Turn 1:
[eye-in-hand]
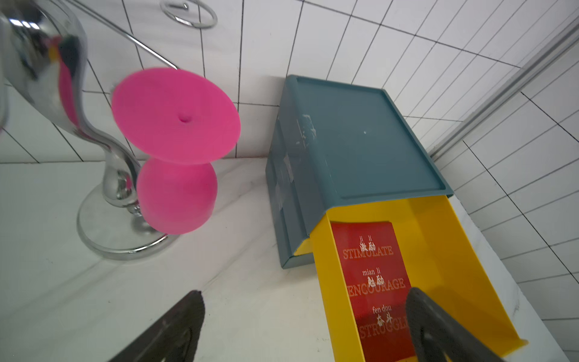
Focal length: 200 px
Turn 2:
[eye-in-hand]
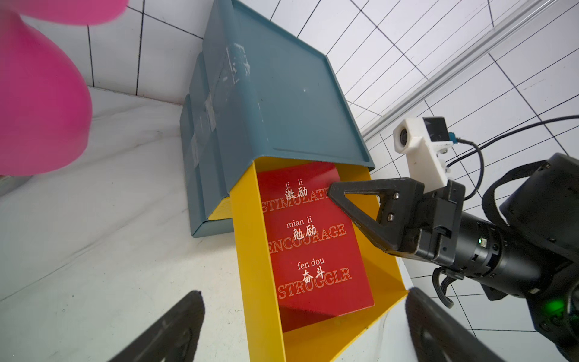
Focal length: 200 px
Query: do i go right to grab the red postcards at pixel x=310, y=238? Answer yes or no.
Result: yes
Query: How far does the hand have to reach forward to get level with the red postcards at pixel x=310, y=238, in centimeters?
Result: 9.2 centimeters
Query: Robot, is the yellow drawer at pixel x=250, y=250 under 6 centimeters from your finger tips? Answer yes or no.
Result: no
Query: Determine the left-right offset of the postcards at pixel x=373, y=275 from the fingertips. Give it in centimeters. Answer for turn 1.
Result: right: 8.9 centimeters
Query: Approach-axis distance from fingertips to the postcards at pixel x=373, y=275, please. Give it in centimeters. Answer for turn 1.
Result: 10.5 centimeters
